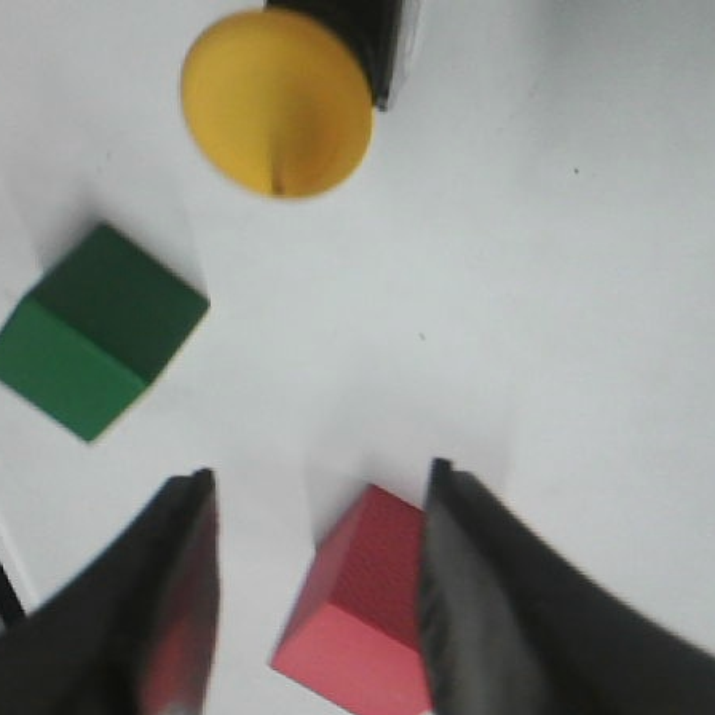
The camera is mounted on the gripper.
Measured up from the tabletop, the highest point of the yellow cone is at 0.075 m.
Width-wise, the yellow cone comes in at 0.035 m.
